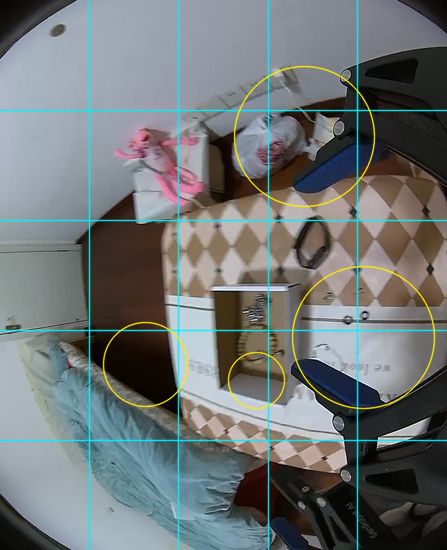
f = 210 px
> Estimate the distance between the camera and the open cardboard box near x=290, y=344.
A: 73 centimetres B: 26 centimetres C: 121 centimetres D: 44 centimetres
B
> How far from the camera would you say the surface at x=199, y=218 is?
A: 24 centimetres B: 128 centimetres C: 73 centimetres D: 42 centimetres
D
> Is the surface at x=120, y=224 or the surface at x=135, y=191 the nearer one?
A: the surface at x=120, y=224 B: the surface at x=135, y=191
B
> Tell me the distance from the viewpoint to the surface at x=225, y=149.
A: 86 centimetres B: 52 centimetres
A
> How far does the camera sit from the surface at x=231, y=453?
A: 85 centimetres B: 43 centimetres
B
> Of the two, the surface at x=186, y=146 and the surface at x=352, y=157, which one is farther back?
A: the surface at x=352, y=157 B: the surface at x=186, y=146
B
